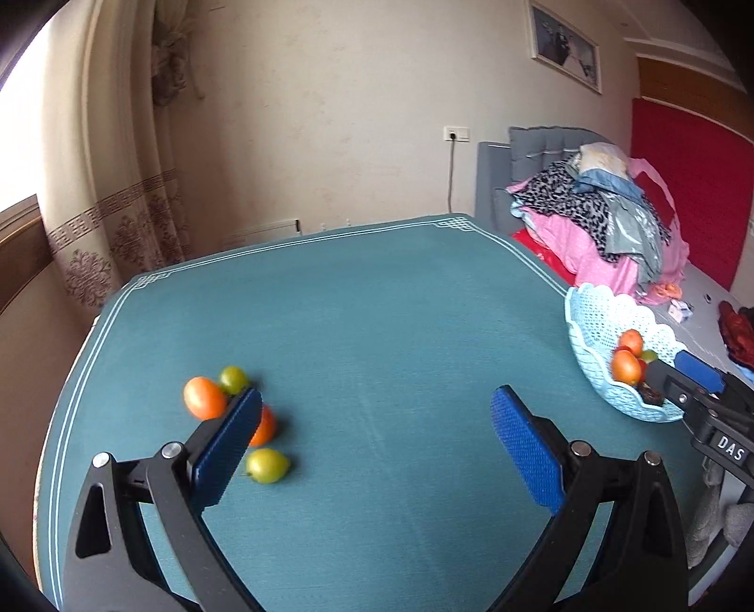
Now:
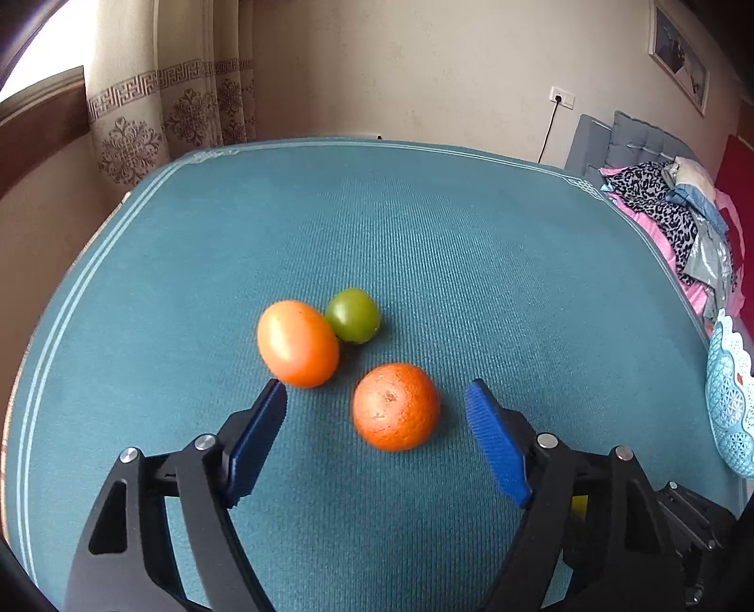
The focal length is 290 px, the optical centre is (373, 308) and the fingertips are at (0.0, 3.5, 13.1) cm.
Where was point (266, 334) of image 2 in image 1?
[189, 396]
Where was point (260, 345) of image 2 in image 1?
[186, 403]
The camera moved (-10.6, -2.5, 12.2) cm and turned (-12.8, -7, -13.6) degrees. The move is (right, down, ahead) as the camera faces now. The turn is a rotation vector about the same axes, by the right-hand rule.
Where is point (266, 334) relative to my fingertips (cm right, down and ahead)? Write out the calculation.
Same point in image 1: (189, 396)
Lens distortion: too large to triangulate
Estimated depth ≈ 12.5 cm
Right of the camera ≈ -4.8 cm
Down from the camera ≈ 1.2 cm
Offset = (right, down, depth) - fingertips = (-4.8, 1.2, 12.5) - (0.0, 3.5, 13.1) = (-4.8, -2.3, -0.6) cm
Between the fingers? no
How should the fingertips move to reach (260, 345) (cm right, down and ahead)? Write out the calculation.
Same point in image 1: (186, 403)
Lens distortion: too large to triangulate
Estimated depth ≈ 12.7 cm
Right of the camera ≈ -5.3 cm
Down from the camera ≈ 1.7 cm
Offset = (right, down, depth) - fingertips = (-5.3, 1.7, 12.7) - (0.0, 3.5, 13.1) = (-5.3, -1.8, -0.4) cm
Between the fingers? no
